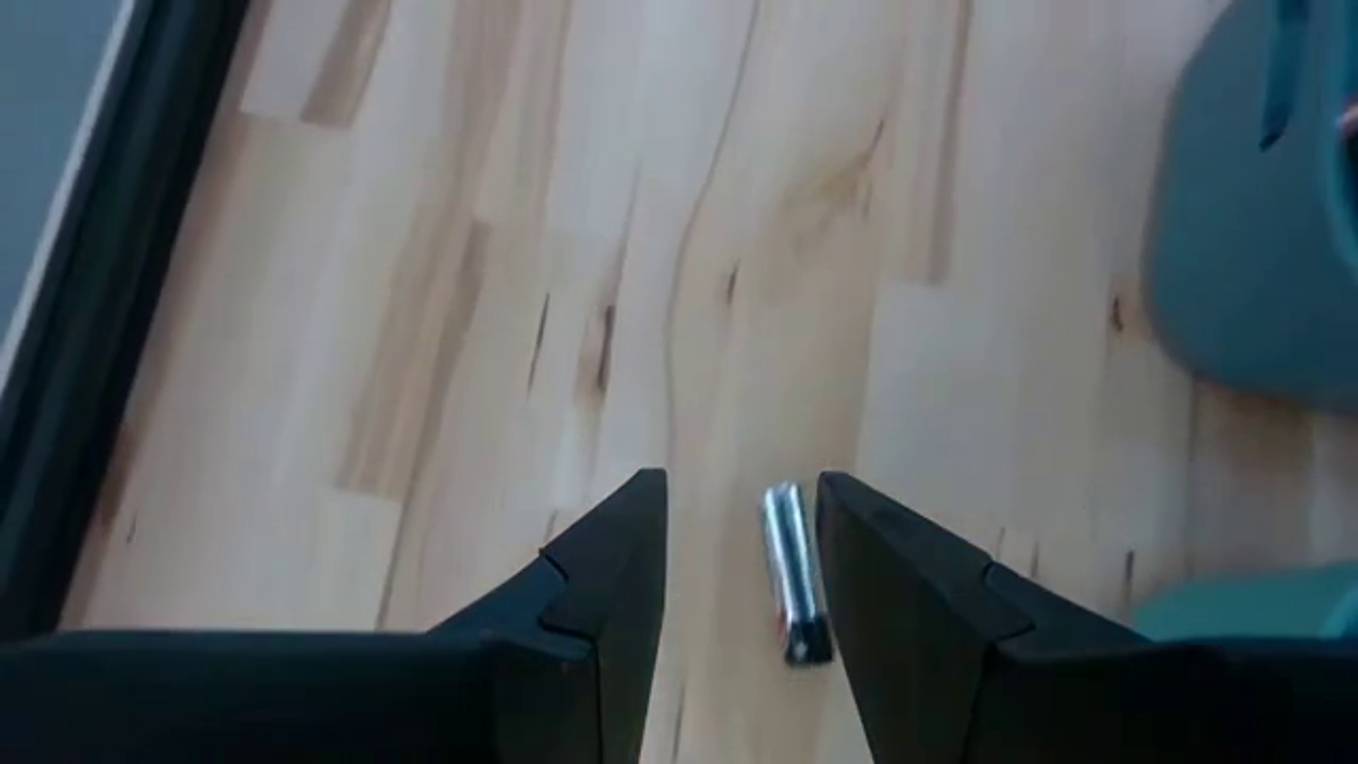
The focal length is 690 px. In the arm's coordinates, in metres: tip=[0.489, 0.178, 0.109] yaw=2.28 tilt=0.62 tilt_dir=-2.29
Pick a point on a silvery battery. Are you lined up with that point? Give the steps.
Silvery battery: at (790, 571)
Where the gripper would land if lowered straight down: (754, 543)
Gap right in the picture ≈ 0.010 m
Gap up in the picture ≈ -0.008 m
Picture right, in the arm's axes = (cos(yaw), sin(yaw)) = (cos(2.28), sin(2.28)) = (-0.651, 0.759)
Picture up, in the arm's axes = (-sin(yaw), cos(yaw)) = (-0.759, -0.651)
Move = gap right × picture right + gap up × picture up = 0.010 × (-0.651, 0.759) + (-0.008) × (-0.759, -0.651) = (0.000, 0.013) m
Target = tip + move = (0.489, 0.178) + (0.000, 0.013) = (0.489, 0.191) m
Distance to move = √(0.000² + 0.013²) = 0.013 m
Lined up (within 0.02 m)? 0.013 < 0.02, so yes
